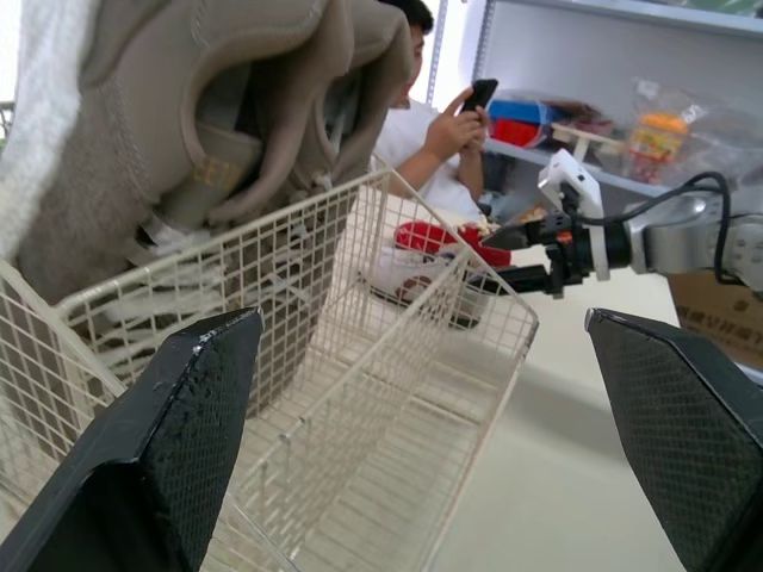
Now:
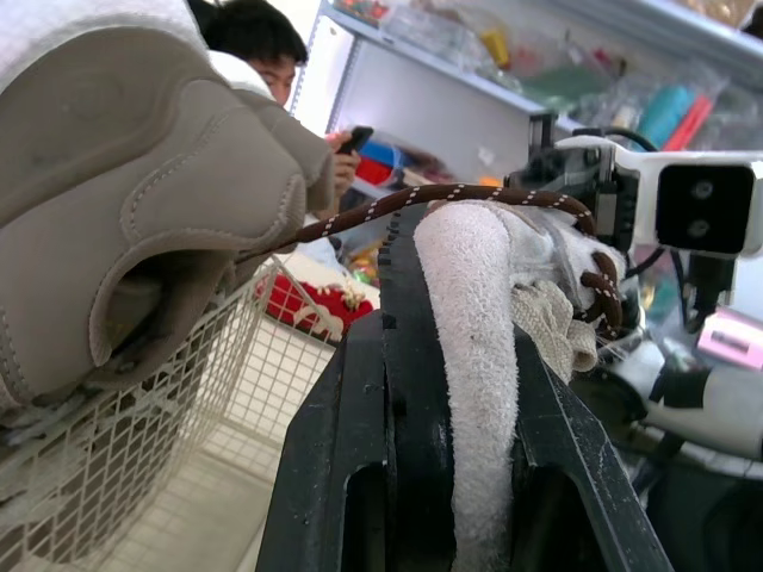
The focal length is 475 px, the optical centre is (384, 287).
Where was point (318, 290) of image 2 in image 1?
[455, 228]
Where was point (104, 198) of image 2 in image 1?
[185, 25]
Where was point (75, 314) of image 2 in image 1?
[178, 122]
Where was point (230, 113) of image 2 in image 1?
out of view
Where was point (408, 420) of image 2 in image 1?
on the gripper
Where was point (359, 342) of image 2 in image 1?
on the gripper
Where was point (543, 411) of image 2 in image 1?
on the gripper
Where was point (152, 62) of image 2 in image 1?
out of view
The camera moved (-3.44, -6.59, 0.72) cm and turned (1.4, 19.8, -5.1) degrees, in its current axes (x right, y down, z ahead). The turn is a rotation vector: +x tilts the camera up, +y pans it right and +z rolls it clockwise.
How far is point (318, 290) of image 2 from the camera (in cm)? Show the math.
Match in image 1: (455, 228)
Lens distortion: small
Without the rotation = (455, 228) rotated by (-1.4, -19.8, 5.1) degrees = (294, 239)
Shift in y = 239 − 290 = -51 px
Pixels from centre = 239 − 287 = -48 px
Depth = (focal length × move down − pixels from centre × move ahead) ÷ shift = (475 × (-6.59) − (-48) × 0.72) ÷ (-51) = (-3130.25 − (-34.56)) ÷ (-51) = -3095.69 ÷ (-51) = 60.7 cm
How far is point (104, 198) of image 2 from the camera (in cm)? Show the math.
Match in image 1: (185, 25)
Lens distortion: small
Without the rotation = (185, 25) rotated by (-1.4, -19.8, 5.1) degrees = (-13, -48)
Shift in y = -48 − 198 = -246 px
Pixels from centre = -48 − 287 = -335 px
Depth = (focal length × move down − pixels from centre × move ahead) ÷ shift = (475 × (-6.59) − (-335) × 0.72) ÷ (-246) = (-3130.25 − (-241.2)) ÷ (-246) = -2889.05 ÷ (-246) = 11.7 cm
